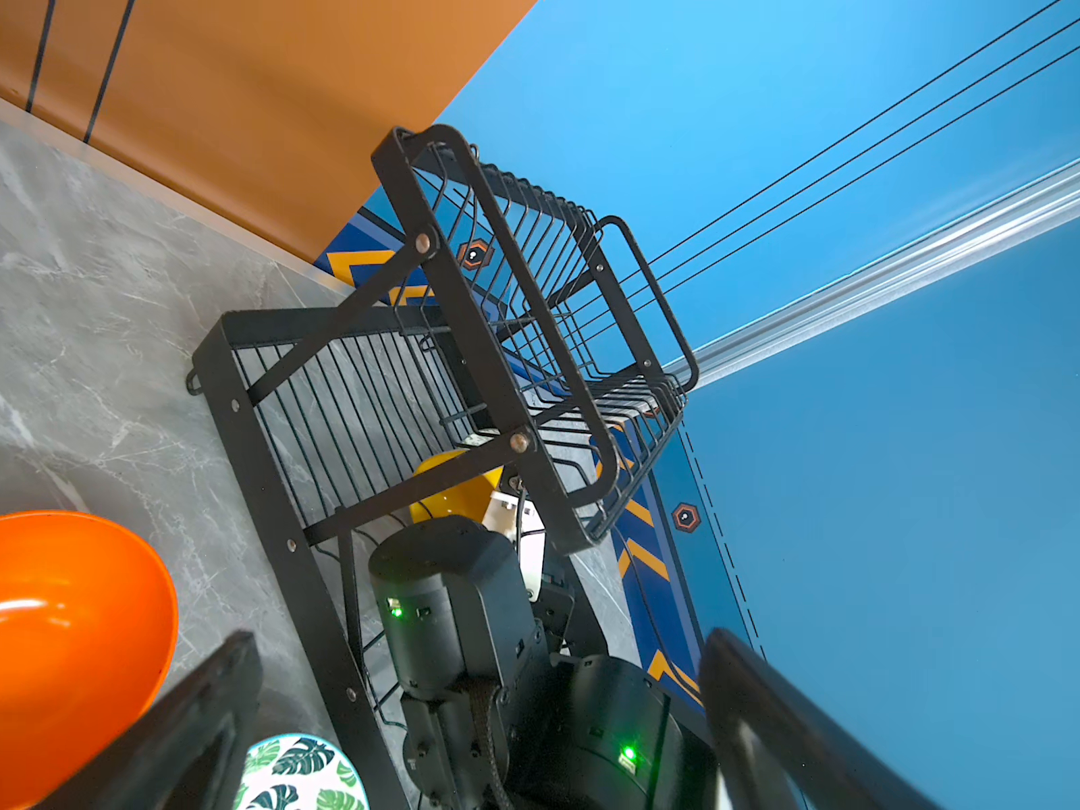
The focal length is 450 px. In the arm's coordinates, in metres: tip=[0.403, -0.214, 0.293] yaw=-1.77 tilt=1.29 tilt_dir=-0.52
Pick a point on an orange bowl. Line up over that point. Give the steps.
Orange bowl: pixel (16, 628)
Where the gripper would land: (95, 734)
Gap right in the picture ≈ -0.054 m
Gap up in the picture ≈ 0.037 m
Picture right, in the arm's axes = (cos(yaw), sin(yaw)) = (cos(-1.77), sin(-1.77)) = (-0.198, -0.980)
Picture up, in the arm's axes = (-sin(yaw), cos(yaw)) = (0.980, -0.198)
Move = gap right * picture right + gap up * picture up = -0.054 * (-0.198, -0.980) + 0.037 * (0.980, -0.198) = (0.047, 0.046) m
Goal = tip + move = (0.403, -0.214) + (0.047, 0.046) = (0.450, -0.168) m
Length of the move = sqrt(0.047^2 + 0.046^2) = 0.066 m
Lined up before the move (within 0.02 m)? 0.066 >= 0.02, so no
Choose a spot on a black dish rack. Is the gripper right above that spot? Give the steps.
Black dish rack: pixel (354, 389)
Where the gripper would land: (95, 734)
Gap right in the picture ≈ 0.094 m
Gap up in the picture ≈ 0.273 m
Picture right, in the arm's axes = (cos(yaw), sin(yaw)) = (cos(-1.77), sin(-1.77)) = (-0.198, -0.980)
Picture up, in the arm's axes = (-sin(yaw), cos(yaw)) = (0.980, -0.198)
Move = gap right * picture right + gap up * picture up = 0.094 * (-0.198, -0.980) + 0.273 * (0.980, -0.198) = (0.249, -0.146) m
Goal = tip + move = (0.403, -0.214) + (0.249, -0.146) = (0.652, -0.360) m
Length of the move = sqrt(0.249^2 + (-0.146)^2) = 0.289 m
Lined up (within 0.02 m)? 0.289 >= 0.02, so no
